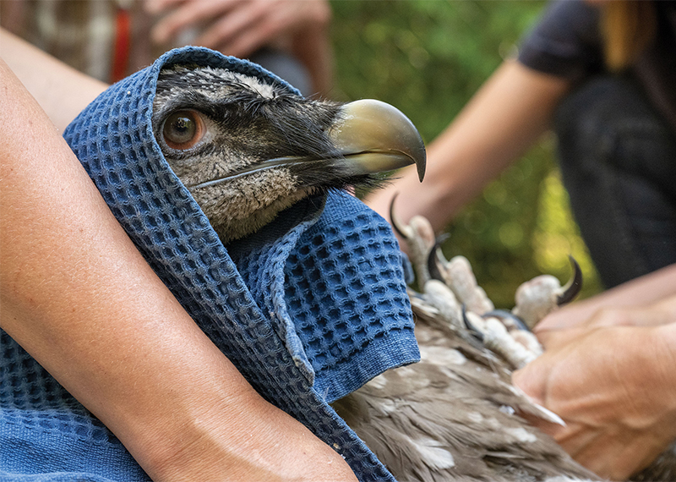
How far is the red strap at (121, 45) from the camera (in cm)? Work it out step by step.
Edge pixels: (124, 9), (118, 81)
Physical size ≈ 4.6 cm
Size in pixels = √((124 - 118)² + (81 - 9)²) = 72 px
Focal length ≈ 2030 px
Distance from the camera = focal length × physical size / size in pixels = 2030 × 4.6 / 72 = 129.7 cm
